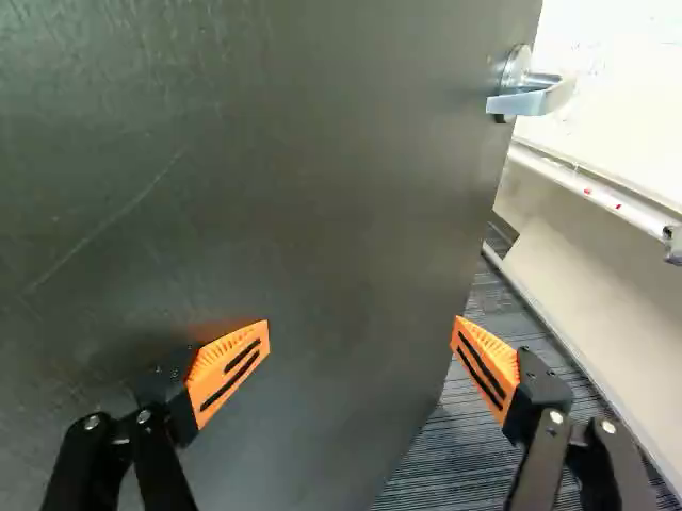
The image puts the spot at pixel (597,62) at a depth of 726 millimeters.
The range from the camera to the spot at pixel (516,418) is 113 millimeters.
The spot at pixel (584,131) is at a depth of 808 millimeters.
